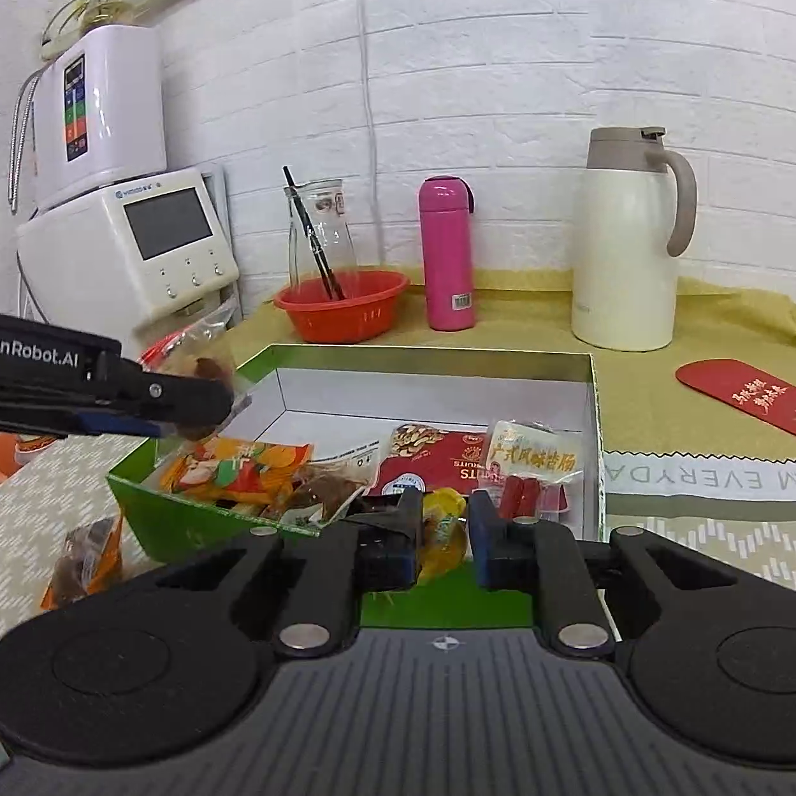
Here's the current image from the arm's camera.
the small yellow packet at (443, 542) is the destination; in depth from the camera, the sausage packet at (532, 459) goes closer
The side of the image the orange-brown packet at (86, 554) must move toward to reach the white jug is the right.
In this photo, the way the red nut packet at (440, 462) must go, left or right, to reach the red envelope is right.
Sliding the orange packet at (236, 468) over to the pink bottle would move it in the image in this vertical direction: up.
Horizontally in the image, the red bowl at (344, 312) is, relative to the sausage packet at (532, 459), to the left.
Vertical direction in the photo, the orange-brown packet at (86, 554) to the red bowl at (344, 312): up.
